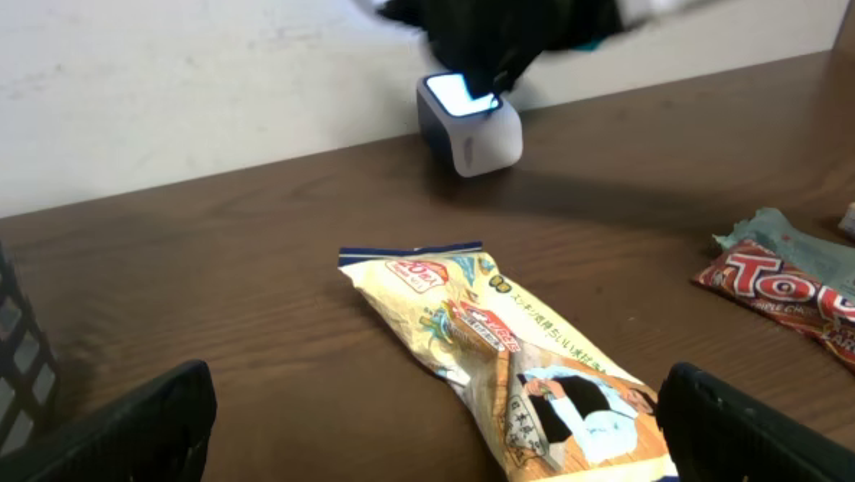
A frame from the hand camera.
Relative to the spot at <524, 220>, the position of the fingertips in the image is lower.
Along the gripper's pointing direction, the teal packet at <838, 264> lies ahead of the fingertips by 7.4 inches.
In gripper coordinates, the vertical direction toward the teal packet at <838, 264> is down.
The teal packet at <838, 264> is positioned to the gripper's right.
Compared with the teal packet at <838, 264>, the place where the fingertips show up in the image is lower.
